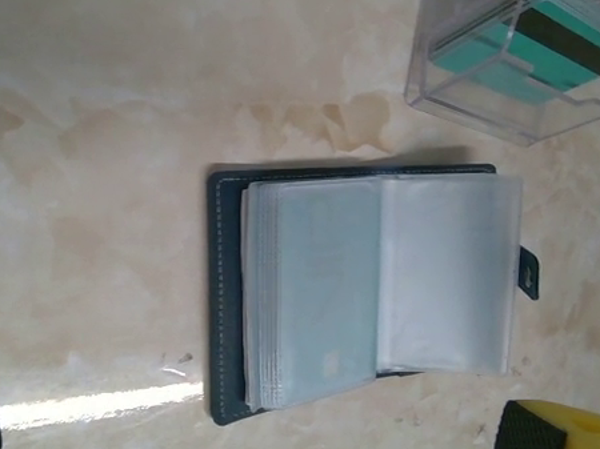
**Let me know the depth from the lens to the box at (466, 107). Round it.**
Maybe 11 inches.

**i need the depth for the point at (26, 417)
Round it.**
7 inches, roughly.

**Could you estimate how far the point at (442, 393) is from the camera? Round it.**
Around 12 inches.

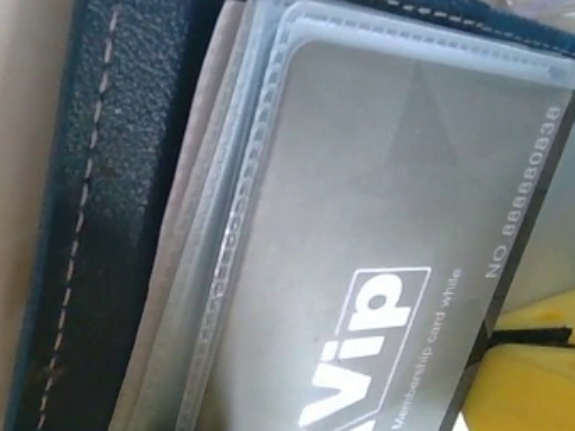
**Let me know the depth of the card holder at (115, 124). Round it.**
Maybe 3 inches.

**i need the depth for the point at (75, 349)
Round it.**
3 inches, roughly.

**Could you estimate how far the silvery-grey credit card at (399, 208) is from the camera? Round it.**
Around 4 inches.

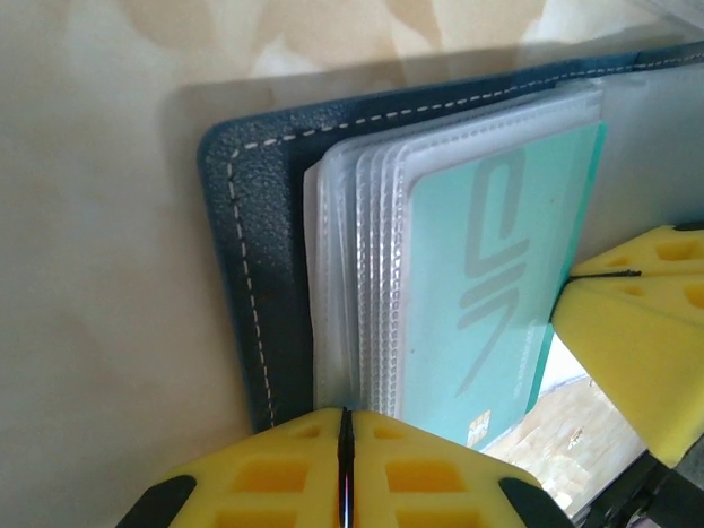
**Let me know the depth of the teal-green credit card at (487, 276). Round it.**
Maybe 3 inches.

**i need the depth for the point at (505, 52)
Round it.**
3 inches, roughly.

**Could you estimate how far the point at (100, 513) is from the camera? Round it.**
Around 3 inches.

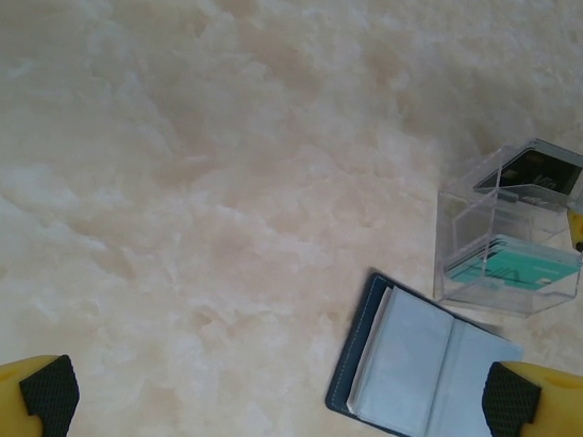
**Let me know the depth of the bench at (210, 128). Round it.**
Maybe 12 inches.

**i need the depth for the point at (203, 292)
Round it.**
11 inches, roughly.

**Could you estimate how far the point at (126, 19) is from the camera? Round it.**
Around 11 inches.

